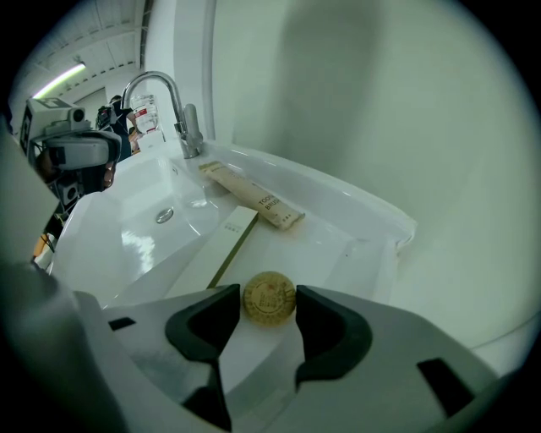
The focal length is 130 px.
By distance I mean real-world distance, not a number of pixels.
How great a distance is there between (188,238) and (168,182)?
0.29 metres

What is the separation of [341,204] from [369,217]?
0.04 meters

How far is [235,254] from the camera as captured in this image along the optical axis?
0.13m

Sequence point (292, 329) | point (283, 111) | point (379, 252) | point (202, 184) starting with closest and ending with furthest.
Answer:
point (292, 329) → point (379, 252) → point (202, 184) → point (283, 111)

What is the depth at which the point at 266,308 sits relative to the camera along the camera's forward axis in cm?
9.0

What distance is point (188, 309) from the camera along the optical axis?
2.13 inches

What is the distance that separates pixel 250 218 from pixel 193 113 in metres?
0.29

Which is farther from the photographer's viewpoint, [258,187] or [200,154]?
[200,154]

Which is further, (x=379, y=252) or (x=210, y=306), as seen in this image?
(x=379, y=252)

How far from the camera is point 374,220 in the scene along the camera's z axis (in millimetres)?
128

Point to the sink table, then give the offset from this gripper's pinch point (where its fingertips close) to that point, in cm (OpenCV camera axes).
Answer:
[338, 241], offset (9.4, -2.1, 4.3)

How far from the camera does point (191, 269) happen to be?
4.15 inches

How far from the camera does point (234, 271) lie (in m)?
0.12

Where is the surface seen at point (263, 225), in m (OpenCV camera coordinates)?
(-0.009, 0.011, 0.158)

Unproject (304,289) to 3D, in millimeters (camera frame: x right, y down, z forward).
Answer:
(27, 57, 89)

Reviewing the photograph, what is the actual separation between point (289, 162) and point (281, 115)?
221 millimetres

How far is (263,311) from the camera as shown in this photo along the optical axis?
8.8cm

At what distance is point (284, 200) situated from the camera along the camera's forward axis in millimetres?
192
